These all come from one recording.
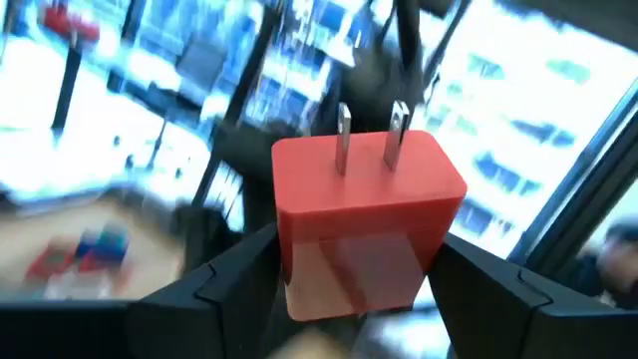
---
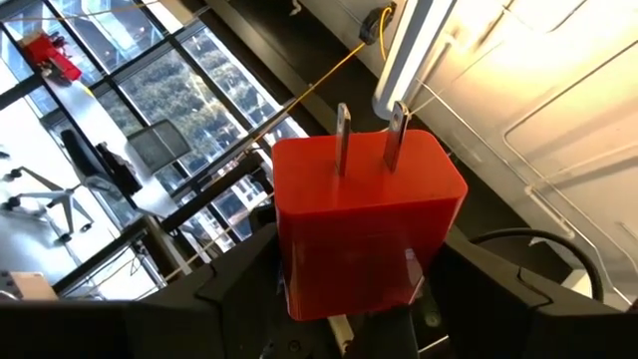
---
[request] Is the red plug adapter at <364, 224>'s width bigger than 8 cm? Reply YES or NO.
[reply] NO.
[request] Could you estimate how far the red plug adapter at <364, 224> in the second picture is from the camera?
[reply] The camera is 7.7 cm from the red plug adapter at <364, 224> in the second picture.
